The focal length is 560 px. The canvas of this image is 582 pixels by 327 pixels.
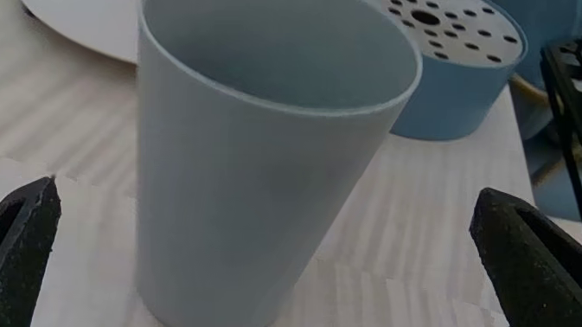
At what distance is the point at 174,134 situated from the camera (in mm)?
151

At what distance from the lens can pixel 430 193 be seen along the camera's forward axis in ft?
1.048

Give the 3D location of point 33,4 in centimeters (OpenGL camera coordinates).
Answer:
(-15.1, 9.4, -32.1)

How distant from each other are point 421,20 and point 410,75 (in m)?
0.222

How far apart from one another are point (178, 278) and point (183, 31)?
0.270 ft

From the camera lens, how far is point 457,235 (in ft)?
0.981

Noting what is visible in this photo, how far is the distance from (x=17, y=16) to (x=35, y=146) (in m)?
0.130

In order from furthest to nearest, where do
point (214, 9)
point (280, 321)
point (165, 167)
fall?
point (280, 321)
point (214, 9)
point (165, 167)

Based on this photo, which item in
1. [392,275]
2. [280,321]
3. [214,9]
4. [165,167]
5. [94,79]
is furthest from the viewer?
[94,79]

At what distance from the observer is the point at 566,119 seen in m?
0.558

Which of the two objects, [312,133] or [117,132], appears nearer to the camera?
[312,133]

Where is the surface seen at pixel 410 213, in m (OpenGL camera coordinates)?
(0.062, -0.026, -0.302)

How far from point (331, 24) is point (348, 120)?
0.207 feet

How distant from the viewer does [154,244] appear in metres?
0.185

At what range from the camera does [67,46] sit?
1.112ft

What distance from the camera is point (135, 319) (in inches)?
8.20

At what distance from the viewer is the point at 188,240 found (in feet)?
0.568

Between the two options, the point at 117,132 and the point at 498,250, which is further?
the point at 117,132

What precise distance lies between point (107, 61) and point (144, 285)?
179 millimetres

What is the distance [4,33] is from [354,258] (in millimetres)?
250

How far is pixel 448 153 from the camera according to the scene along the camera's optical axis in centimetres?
35.3

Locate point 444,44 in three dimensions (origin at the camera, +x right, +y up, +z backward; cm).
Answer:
(8.7, 6.8, -34.5)

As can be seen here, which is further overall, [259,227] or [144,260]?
[144,260]
